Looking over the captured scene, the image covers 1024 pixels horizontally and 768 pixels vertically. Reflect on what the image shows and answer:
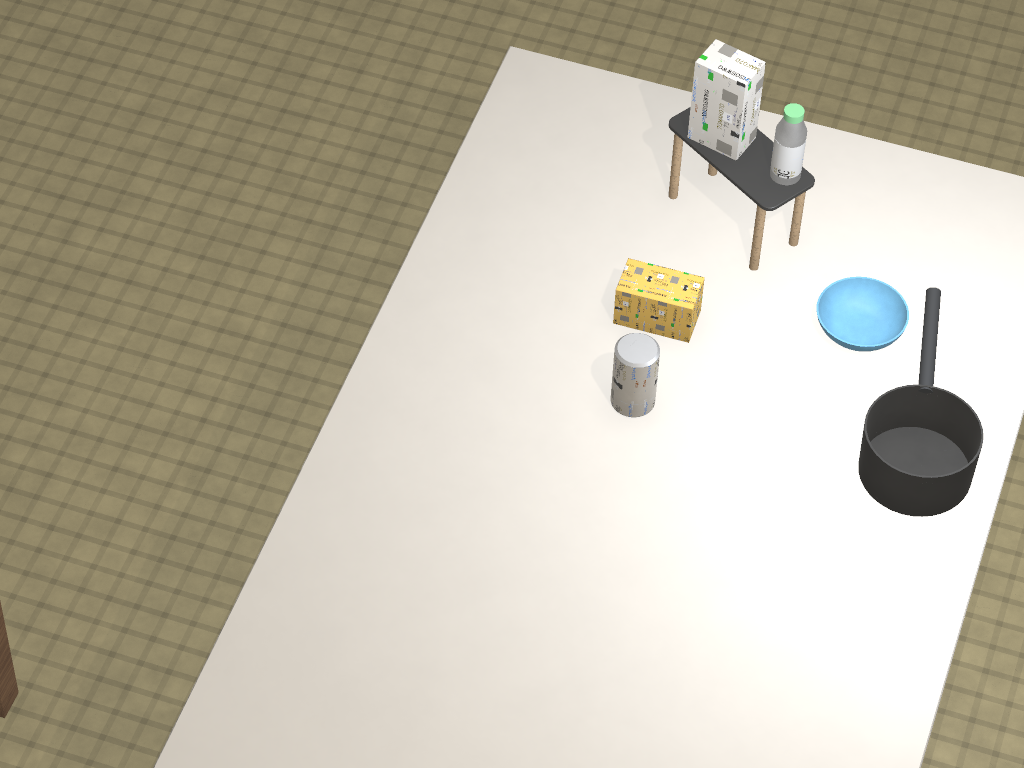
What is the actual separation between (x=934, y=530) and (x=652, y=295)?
1.796ft

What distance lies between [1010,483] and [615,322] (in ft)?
3.30

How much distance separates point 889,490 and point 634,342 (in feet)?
1.39

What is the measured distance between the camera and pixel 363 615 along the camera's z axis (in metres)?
3.93

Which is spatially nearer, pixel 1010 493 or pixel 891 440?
pixel 891 440

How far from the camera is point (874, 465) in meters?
4.03

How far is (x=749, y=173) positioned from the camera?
4270mm

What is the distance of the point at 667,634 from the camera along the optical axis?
12.853 ft

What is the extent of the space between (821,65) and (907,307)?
1.42m

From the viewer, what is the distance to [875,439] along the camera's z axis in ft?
13.59

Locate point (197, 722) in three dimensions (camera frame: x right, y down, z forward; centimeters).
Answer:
(-42.3, 45.5, 380.8)

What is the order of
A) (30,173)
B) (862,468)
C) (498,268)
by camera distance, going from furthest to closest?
1. (30,173)
2. (498,268)
3. (862,468)

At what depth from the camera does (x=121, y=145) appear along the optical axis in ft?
17.70

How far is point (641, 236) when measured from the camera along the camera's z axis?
439.1 centimetres

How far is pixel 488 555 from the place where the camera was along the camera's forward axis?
4.00 m

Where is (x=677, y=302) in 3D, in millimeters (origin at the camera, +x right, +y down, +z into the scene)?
(246, -121, 4202)

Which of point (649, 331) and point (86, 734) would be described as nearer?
point (649, 331)
